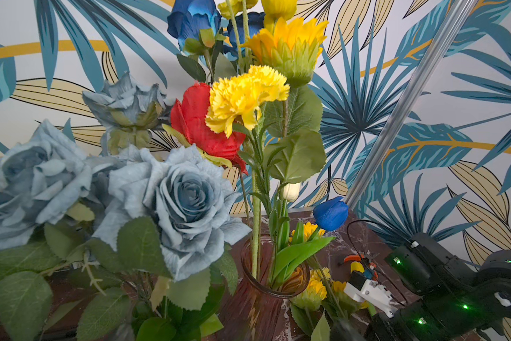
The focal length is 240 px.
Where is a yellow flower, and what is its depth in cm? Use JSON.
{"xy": [245, 95], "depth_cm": 17.4}
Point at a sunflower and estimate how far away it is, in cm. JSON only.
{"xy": [289, 48], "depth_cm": 20.6}
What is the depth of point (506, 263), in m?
0.277
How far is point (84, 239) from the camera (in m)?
0.154
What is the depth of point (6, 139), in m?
0.439
